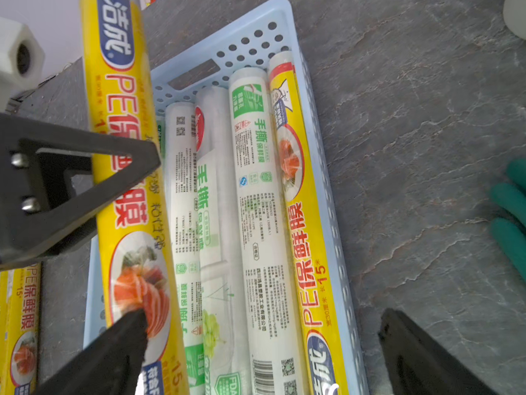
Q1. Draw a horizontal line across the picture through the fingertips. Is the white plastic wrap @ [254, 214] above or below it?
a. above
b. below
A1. a.

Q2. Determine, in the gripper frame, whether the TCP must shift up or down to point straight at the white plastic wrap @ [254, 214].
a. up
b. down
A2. b.

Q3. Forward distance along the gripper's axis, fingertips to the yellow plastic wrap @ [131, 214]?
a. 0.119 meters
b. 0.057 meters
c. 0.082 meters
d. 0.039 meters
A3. b.

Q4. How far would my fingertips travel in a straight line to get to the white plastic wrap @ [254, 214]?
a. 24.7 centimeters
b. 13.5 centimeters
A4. b.

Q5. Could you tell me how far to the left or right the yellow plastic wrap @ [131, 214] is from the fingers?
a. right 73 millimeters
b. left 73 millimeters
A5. b.

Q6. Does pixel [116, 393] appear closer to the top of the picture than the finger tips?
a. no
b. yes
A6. a.

